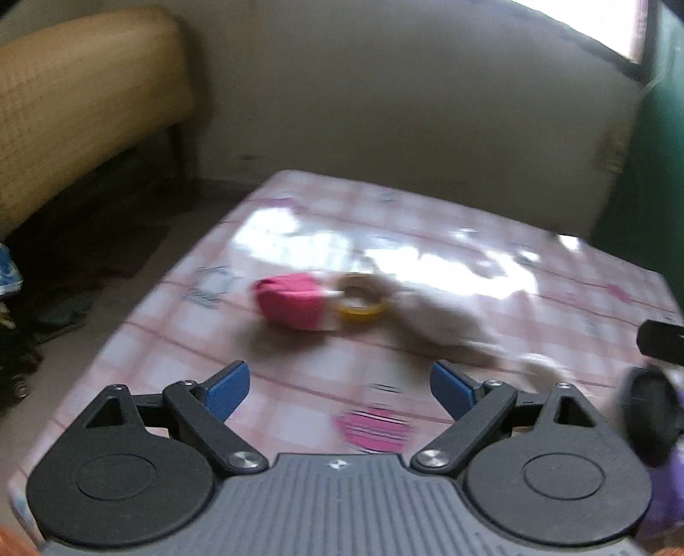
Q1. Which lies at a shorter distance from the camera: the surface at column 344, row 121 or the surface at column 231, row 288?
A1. the surface at column 231, row 288

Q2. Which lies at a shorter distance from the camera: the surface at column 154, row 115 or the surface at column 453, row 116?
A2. the surface at column 154, row 115

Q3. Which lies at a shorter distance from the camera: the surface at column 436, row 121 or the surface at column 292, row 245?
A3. the surface at column 292, row 245

